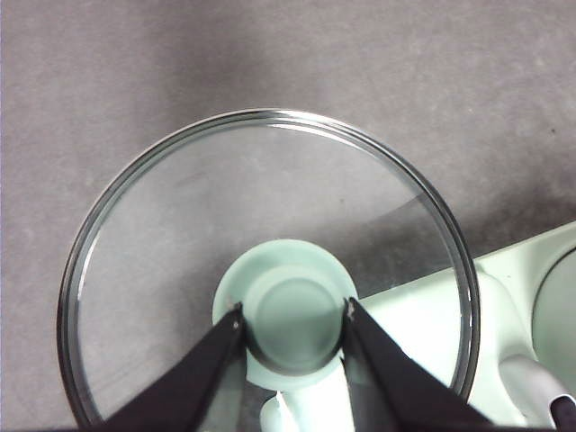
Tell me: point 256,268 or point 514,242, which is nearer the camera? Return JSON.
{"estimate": "point 256,268"}
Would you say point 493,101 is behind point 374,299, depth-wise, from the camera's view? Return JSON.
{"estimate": true}
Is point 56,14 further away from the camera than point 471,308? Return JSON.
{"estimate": true}
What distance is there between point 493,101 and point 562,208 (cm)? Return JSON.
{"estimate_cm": 12.1}
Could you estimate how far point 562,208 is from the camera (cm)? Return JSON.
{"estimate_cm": 38.9}
